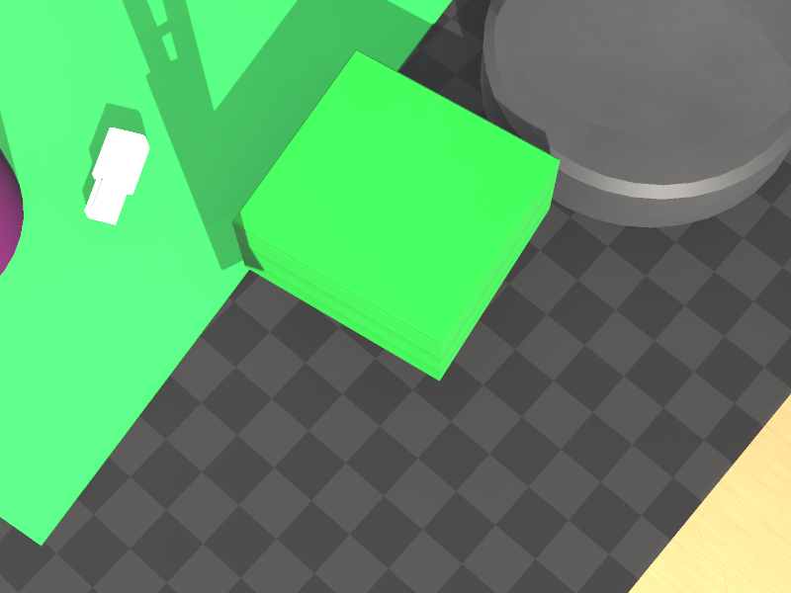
> How far into the scene is the plug at <116, 173>, counting from the camera?
22.2 inches
> How far into the scene is the box at <396, 212>, counting from the camera?
20.5 inches
> How far into the scene is the point at <364, 311>, counting from the camera?
20.6 inches
> How far into the scene is the point at <594, 511>, counting from the camera?
20.8 inches
